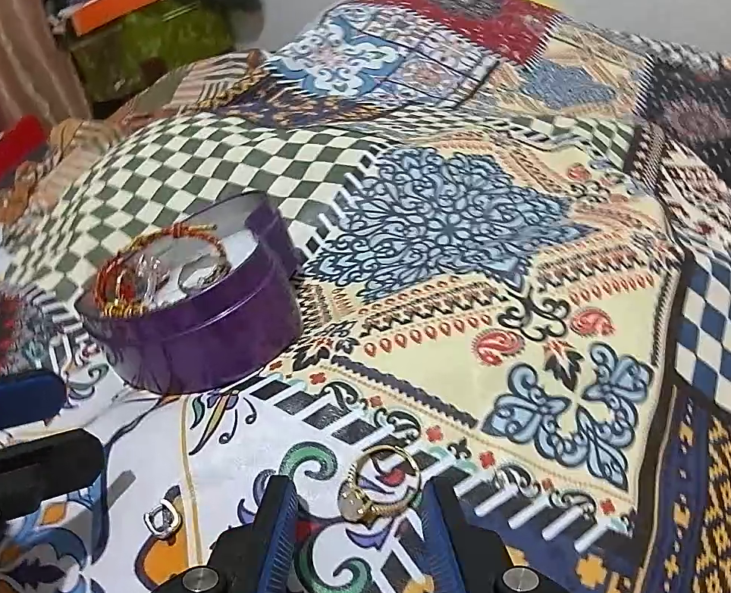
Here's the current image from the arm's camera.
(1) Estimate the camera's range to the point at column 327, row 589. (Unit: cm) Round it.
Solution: 10
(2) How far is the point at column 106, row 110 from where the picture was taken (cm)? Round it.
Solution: 152
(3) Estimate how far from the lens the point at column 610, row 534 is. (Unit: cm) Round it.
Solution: 11
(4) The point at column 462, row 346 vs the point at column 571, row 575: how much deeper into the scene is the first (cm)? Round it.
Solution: 5
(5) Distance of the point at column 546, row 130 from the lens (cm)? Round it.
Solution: 30
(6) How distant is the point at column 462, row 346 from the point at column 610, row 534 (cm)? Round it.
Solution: 8
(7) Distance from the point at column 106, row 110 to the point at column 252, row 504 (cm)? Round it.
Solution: 188
